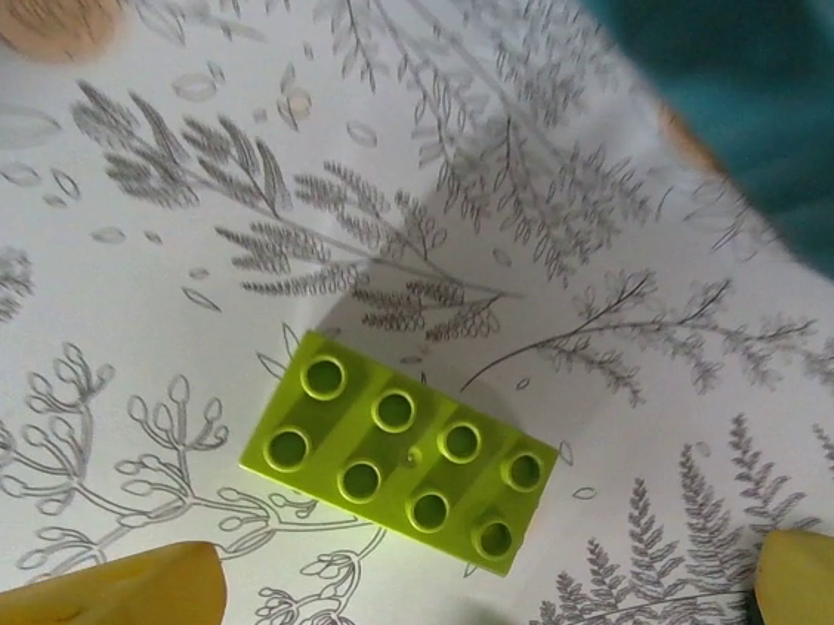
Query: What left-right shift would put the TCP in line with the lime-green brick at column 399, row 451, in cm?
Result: 1.9 to the left
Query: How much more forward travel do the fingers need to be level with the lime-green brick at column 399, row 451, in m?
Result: 0.033
